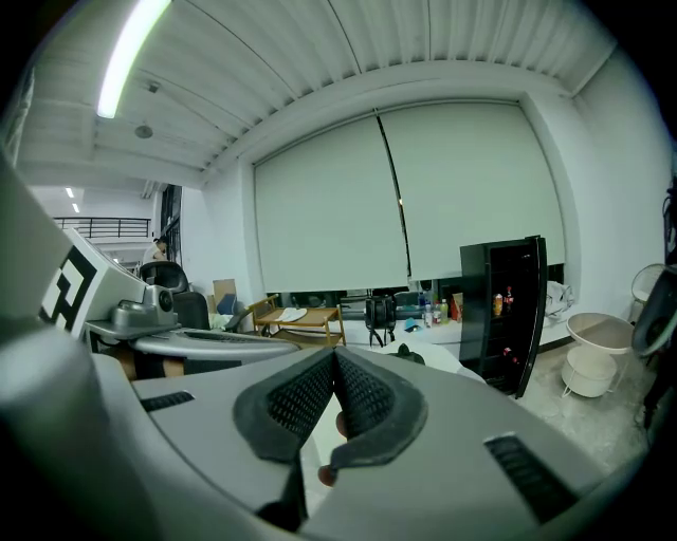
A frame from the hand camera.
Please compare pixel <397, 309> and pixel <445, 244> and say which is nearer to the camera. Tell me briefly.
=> Looking at pixel <397, 309> and pixel <445, 244>, what sits nearer the lens is pixel <445, 244>.
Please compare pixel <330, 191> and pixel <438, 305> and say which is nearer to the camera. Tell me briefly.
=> Looking at pixel <330, 191> and pixel <438, 305>, what sits nearer the lens is pixel <438, 305>.
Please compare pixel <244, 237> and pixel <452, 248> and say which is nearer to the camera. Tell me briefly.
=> Looking at pixel <244, 237> and pixel <452, 248>, what sits nearer the lens is pixel <452, 248>.
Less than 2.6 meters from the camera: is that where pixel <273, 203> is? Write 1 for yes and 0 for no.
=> 1
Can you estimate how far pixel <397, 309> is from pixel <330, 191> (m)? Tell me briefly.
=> The real-world distance between pixel <330, 191> and pixel <397, 309> is approximately 1.43 meters.
